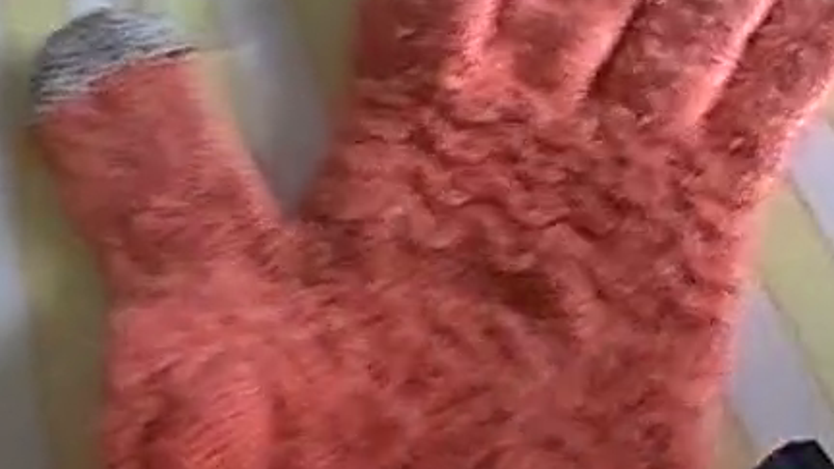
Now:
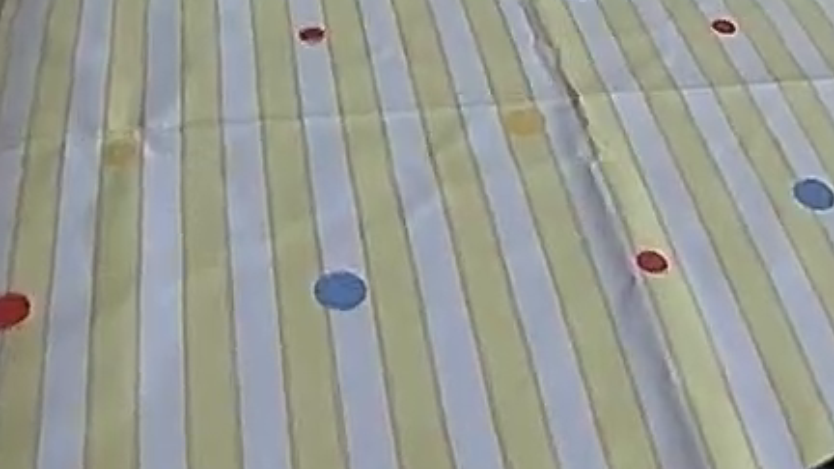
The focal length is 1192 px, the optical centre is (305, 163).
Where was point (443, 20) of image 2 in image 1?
out of view
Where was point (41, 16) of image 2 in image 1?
out of view
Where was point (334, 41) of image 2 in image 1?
out of view
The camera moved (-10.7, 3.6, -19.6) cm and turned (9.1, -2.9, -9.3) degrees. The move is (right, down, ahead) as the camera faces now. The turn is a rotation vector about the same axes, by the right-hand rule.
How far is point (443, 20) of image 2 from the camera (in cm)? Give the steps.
In image 1: out of view, so can't triangulate
Estimated depth ≈ 44.1 cm
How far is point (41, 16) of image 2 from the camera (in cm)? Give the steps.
In image 1: out of view, so can't triangulate
Estimated depth ≈ 45.2 cm
